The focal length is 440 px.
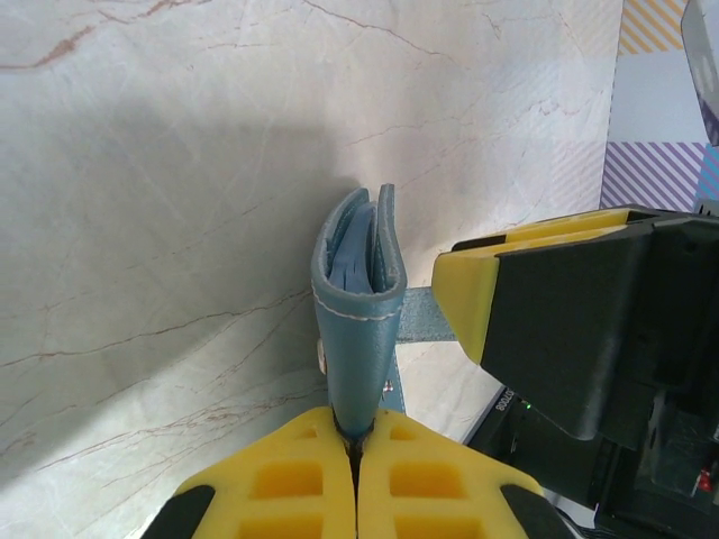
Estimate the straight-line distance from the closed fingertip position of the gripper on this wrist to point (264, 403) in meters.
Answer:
0.050

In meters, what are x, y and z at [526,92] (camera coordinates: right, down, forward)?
(0.097, -0.100, 0.245)

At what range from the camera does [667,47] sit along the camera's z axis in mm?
425

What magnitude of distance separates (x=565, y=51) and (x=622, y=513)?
28.1 cm

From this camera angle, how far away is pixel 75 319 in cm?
8.8

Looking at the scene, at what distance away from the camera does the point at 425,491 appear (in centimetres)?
7.1

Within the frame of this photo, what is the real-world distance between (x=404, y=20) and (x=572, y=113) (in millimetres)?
223

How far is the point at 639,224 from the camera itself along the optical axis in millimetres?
121

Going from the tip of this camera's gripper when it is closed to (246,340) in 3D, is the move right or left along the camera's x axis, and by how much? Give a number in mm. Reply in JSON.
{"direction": "left", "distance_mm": 31}

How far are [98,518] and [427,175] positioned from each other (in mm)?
153

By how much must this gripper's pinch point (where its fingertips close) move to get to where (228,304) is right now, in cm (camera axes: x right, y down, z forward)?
(-3.4, -2.6, 2.3)

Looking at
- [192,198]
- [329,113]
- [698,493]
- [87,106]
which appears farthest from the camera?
[698,493]

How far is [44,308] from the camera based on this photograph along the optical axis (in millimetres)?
83

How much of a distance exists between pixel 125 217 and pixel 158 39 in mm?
37

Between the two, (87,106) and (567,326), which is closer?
(87,106)

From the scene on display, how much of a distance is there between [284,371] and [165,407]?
0.128 ft

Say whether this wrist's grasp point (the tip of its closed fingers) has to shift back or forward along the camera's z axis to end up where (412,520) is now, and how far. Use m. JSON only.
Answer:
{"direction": "back", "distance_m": 0.036}

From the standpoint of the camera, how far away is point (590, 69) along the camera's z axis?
0.333m

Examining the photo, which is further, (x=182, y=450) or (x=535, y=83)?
(x=535, y=83)

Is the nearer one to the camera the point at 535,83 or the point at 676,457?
the point at 676,457

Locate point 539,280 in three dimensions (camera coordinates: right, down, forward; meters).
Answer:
(0.051, 0.002, 0.119)

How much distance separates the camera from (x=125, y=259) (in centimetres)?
9.3

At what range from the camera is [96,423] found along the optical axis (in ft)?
0.312

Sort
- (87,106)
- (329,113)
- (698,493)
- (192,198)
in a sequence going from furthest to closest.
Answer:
(698,493)
(329,113)
(192,198)
(87,106)

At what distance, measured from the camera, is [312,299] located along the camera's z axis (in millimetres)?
142

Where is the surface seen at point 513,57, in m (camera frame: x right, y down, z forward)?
(0.082, -0.109, 0.223)

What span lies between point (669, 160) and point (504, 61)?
1.181 ft
